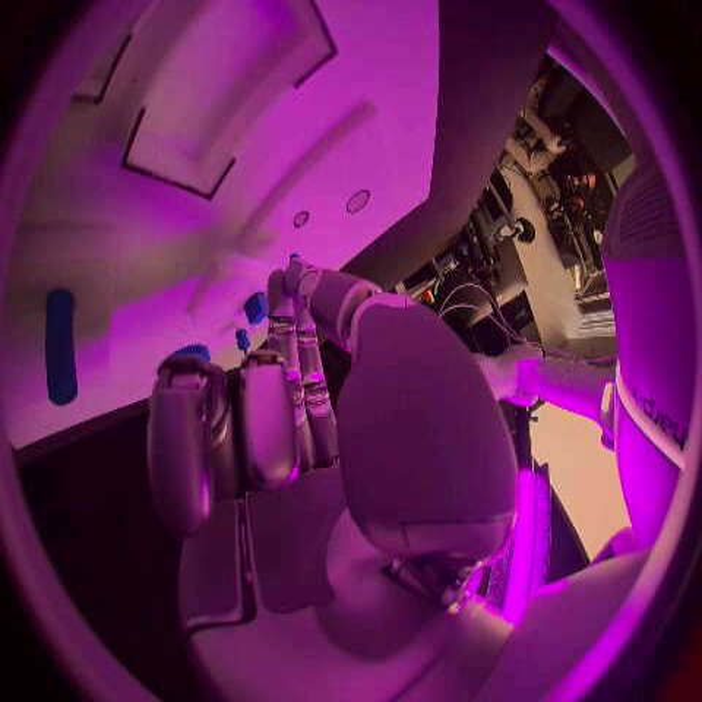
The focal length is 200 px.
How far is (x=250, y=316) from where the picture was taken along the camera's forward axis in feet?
0.560

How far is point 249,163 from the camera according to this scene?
2.83 inches

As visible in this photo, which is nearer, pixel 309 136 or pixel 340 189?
pixel 309 136

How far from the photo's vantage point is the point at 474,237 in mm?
473

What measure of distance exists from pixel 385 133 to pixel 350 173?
3.3 centimetres

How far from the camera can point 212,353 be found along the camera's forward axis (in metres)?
0.220

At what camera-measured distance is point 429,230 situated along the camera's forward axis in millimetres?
328

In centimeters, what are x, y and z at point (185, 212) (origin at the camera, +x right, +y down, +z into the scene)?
(-8.0, -5.6, 6.9)

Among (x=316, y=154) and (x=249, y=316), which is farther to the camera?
(x=249, y=316)

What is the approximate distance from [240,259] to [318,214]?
64mm

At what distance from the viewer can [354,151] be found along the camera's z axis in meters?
0.101

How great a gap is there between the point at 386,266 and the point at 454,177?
0.661ft

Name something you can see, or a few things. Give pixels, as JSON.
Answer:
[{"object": "board", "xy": [337, 73]}, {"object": "long blue bar", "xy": [59, 342]}]

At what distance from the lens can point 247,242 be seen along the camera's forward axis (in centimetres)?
11.7

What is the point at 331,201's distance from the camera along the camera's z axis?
0.130 meters

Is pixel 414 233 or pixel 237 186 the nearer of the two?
pixel 237 186

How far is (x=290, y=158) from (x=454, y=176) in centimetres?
22.0

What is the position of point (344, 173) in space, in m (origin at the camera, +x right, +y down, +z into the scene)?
(-0.001, -0.096, 0.113)
